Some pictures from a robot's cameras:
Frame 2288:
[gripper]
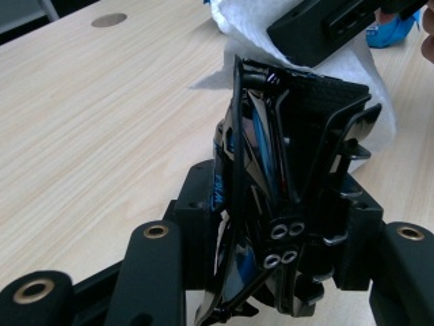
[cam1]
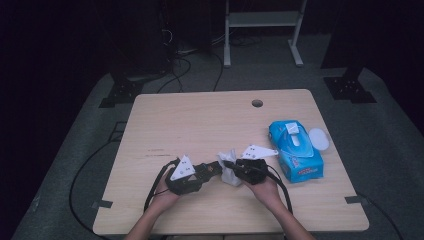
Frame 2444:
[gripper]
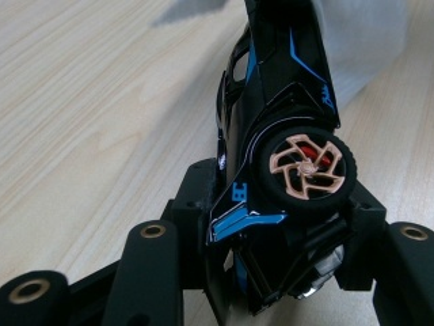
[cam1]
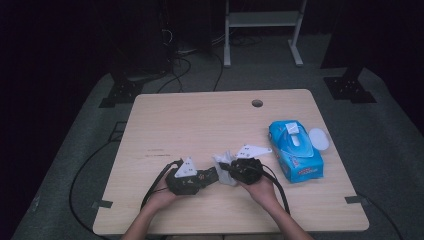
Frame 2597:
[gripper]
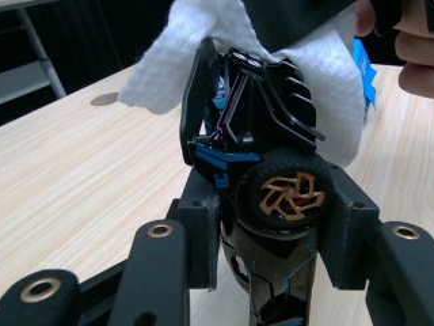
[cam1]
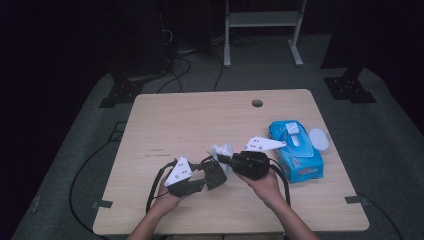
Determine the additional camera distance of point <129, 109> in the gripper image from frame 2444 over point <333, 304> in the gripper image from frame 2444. 7 centimetres
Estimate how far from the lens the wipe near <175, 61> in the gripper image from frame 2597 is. 8 centimetres
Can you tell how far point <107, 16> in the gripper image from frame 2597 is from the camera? 167 centimetres
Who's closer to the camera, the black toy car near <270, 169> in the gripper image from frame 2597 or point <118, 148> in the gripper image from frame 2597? the black toy car near <270, 169> in the gripper image from frame 2597
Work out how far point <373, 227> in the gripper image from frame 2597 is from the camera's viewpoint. 7 centimetres
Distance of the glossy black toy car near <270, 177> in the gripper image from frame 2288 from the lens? 7 centimetres
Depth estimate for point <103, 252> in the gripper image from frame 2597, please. 23 centimetres
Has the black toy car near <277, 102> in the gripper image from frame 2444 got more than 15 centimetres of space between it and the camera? no
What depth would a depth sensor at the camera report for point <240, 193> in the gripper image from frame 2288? 8 centimetres
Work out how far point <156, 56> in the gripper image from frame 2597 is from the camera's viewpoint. 9 centimetres
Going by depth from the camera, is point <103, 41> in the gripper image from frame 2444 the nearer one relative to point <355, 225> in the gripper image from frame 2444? no
